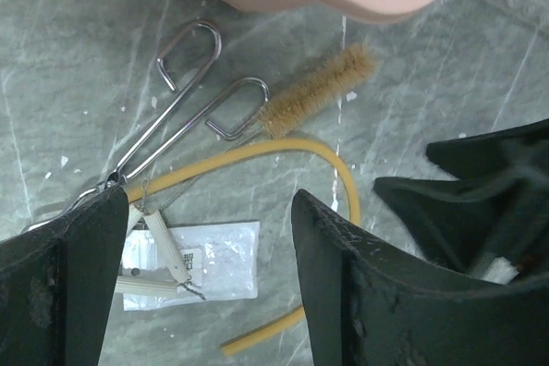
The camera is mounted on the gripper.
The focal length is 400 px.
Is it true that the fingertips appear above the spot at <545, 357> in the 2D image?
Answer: Yes.
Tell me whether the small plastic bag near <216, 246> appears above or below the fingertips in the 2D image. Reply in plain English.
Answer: The small plastic bag near <216, 246> appears below the fingertips in the 2D image.
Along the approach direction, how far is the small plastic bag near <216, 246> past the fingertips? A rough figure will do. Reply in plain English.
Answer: Roughly 0.04 meters ahead of the tips.
